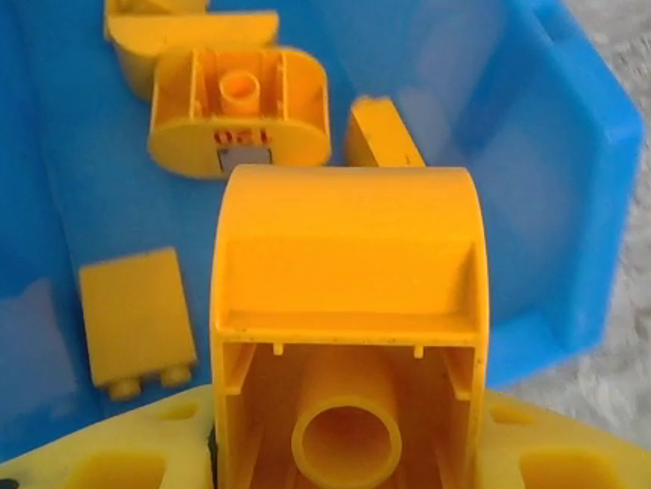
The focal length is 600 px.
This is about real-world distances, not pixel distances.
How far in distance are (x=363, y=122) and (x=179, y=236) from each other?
0.259ft

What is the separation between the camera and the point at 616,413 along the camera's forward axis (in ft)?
0.701

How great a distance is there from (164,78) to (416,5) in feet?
0.302

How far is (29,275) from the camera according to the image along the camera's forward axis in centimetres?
16.3

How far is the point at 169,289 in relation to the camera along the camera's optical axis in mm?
196

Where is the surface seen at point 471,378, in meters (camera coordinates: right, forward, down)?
(0.017, 0.070, 0.016)

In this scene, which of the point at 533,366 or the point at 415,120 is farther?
the point at 415,120

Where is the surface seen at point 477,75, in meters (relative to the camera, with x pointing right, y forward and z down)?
(0.042, 0.160, -0.046)

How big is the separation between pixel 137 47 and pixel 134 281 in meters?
0.085

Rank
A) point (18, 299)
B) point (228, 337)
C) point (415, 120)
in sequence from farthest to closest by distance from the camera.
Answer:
point (415, 120) > point (18, 299) > point (228, 337)

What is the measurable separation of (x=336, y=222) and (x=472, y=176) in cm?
11.8

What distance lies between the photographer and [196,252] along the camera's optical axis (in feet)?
0.715

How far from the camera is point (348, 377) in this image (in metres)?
0.074

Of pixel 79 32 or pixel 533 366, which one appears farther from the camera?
pixel 79 32

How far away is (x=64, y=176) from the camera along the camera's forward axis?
0.735 ft

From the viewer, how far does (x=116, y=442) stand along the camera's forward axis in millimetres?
73

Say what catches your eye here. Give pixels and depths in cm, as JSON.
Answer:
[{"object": "round-topped orange plastic brick", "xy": [349, 274], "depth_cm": 7.1}]

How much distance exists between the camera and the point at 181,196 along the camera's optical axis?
22.6 cm
